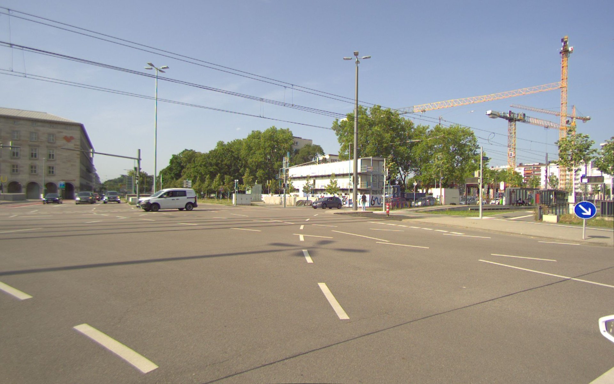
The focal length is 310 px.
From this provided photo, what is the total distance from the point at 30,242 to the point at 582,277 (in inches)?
500

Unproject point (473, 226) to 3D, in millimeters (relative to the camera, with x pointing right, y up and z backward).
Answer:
(7288, -1352, -14024)

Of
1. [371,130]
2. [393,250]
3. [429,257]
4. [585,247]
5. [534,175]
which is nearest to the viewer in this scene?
[429,257]

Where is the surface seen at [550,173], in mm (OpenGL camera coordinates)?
(48461, 3912, -63280)

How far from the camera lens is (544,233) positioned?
39.2 feet

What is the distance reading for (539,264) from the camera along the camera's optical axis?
279 inches

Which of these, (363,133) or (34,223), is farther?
(363,133)

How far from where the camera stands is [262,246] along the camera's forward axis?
8.31m

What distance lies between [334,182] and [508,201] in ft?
93.2

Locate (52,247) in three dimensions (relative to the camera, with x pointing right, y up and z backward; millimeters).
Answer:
(-6107, -1222, -7489)

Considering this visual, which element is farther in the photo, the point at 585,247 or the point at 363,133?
the point at 363,133

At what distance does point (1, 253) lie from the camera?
22.4 feet

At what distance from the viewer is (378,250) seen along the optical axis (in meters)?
8.21

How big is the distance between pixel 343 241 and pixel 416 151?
65477 mm

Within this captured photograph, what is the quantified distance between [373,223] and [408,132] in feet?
212

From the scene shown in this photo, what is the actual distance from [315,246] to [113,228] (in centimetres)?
760

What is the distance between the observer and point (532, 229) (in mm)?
13086

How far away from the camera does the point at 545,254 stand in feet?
27.8

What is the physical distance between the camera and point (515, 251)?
28.5 feet

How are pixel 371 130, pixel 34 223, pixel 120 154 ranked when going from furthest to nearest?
pixel 371 130
pixel 120 154
pixel 34 223

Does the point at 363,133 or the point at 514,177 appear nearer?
the point at 514,177

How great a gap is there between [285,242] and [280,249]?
122 centimetres

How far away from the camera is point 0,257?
6451 millimetres
